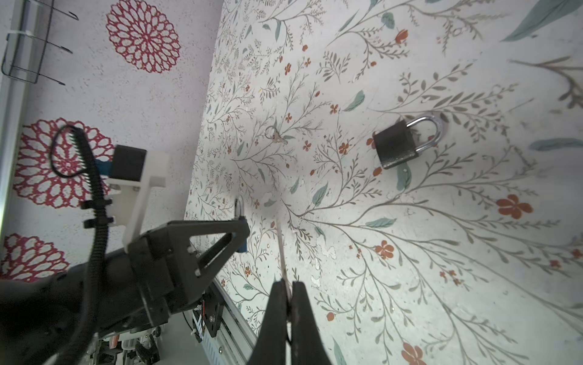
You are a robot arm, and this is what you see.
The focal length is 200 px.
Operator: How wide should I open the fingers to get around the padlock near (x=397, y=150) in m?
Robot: ~0.031 metres
